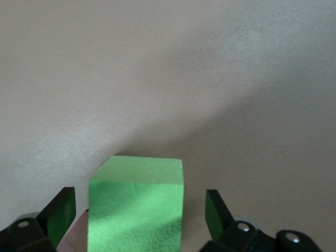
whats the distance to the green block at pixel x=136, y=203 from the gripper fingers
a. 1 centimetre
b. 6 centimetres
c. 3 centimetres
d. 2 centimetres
c

